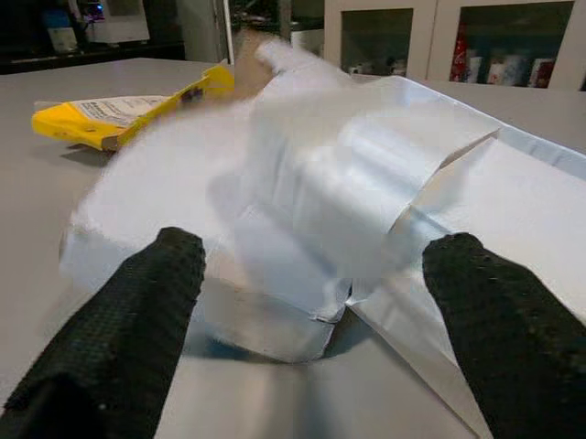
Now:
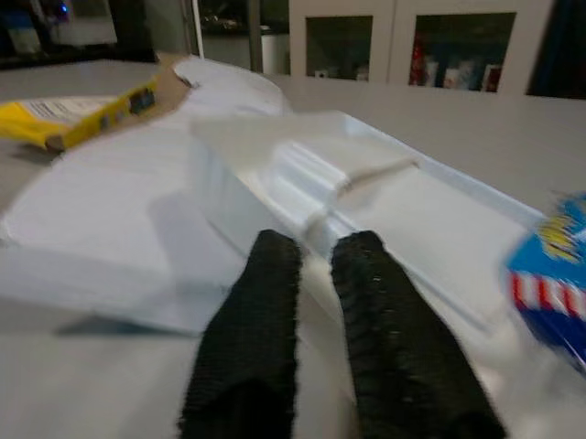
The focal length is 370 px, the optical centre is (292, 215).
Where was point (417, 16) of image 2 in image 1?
[462, 8]
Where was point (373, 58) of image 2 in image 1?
[411, 54]
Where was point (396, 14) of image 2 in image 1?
[437, 6]
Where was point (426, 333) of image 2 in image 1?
on the gripper
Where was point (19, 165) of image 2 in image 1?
[73, 167]
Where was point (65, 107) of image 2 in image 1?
[115, 107]
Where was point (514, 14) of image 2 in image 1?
[570, 2]
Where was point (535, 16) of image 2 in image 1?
out of view
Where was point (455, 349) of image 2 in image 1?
on the gripper
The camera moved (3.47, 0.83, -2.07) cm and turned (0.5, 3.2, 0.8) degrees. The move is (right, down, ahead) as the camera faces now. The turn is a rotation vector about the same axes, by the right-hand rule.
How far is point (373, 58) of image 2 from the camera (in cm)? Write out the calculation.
Same point in image 1: (411, 54)
Lens distortion: small
Corrected for the turn = (411, 54) rotated by (-0.5, -3.2, -0.8) degrees = (386, 59)
Disparity in x = 386 - 373 = 13 px
Pixels from centre = 386 - 292 = 94 px
Depth = (focal length · move right - pixels from centre · move ahead) / disparity = (370 · 3.47 - 94 · (-2.07)) / 13 = (1283.9 - (-194.58)) / 13 = 1478.48 / 13 = 113.7 cm
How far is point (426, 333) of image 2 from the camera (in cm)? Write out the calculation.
Same point in image 1: it moves with the camera, so can't triangulate
Depth ≈ 6.3 cm
